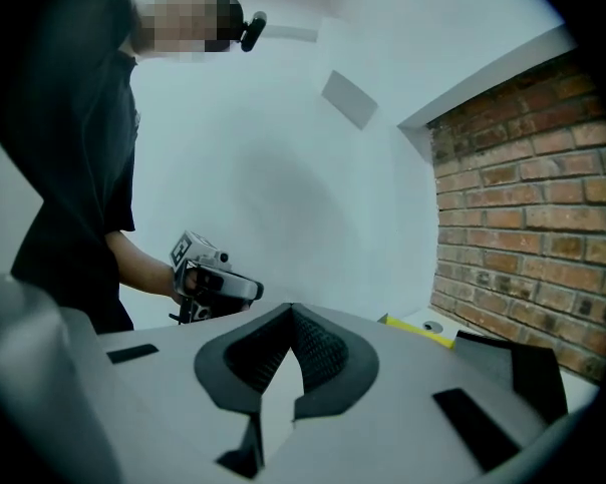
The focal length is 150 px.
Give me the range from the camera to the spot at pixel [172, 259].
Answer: Roughly 22.1 centimeters
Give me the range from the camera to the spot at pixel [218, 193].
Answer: Roughly 45.1 centimeters
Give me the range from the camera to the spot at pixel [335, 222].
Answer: Roughly 54.7 centimeters
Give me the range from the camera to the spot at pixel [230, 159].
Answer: Roughly 44.9 centimeters
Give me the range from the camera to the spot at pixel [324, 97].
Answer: Roughly 49.3 centimeters
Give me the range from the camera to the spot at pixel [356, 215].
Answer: Roughly 56.2 centimeters
